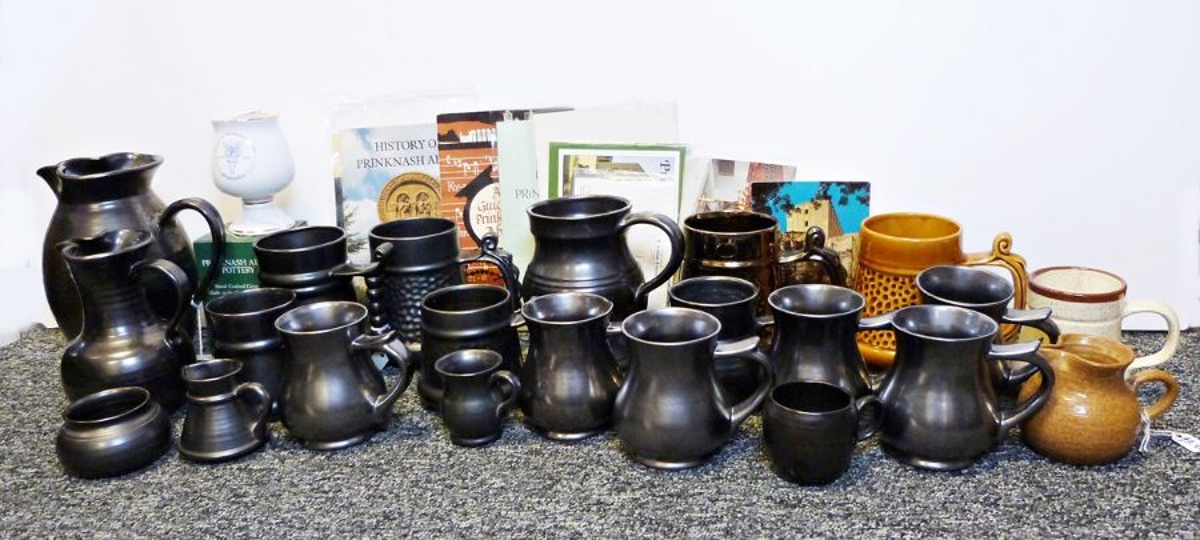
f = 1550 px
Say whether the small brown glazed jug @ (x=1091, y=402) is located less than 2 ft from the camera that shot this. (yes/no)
no
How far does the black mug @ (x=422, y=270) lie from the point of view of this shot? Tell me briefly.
4.2 ft.
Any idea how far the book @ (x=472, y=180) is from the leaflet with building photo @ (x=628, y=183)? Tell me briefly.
The distance is about 0.5 ft.
